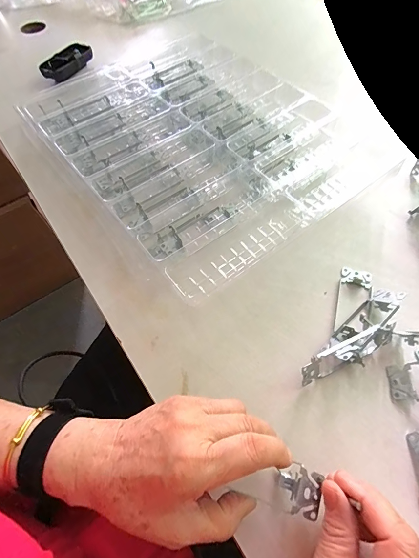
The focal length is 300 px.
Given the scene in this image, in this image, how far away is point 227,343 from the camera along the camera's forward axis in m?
0.324

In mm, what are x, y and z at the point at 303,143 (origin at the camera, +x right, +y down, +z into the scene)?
(130, -187, 416)

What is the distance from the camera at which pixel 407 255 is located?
0.370m

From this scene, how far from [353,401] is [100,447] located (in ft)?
0.747

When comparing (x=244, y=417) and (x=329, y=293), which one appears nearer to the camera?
(x=244, y=417)

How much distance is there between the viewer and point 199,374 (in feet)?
1.017

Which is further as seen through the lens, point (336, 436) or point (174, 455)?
point (336, 436)

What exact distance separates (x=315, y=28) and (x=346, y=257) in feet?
1.978

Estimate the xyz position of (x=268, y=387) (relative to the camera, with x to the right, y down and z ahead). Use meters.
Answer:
(0.059, 0.108, 0.301)

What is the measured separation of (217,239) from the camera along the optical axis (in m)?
0.348

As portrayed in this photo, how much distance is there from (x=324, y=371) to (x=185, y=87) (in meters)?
0.466

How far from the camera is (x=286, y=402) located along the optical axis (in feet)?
0.959

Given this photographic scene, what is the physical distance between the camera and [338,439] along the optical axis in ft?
0.897

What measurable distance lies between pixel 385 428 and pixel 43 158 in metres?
0.560

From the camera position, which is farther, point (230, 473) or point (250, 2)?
point (250, 2)

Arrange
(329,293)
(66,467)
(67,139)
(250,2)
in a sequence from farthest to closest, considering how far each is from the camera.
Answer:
1. (250,2)
2. (67,139)
3. (329,293)
4. (66,467)

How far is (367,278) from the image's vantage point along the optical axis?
0.355 meters

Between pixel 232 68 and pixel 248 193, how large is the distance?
26.7 centimetres

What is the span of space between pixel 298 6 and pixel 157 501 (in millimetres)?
939

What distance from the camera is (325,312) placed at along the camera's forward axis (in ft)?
1.108

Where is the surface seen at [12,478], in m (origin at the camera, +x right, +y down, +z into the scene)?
(-0.147, 0.149, 0.226)

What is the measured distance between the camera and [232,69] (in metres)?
0.498

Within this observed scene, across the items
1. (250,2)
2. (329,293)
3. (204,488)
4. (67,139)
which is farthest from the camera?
(250,2)
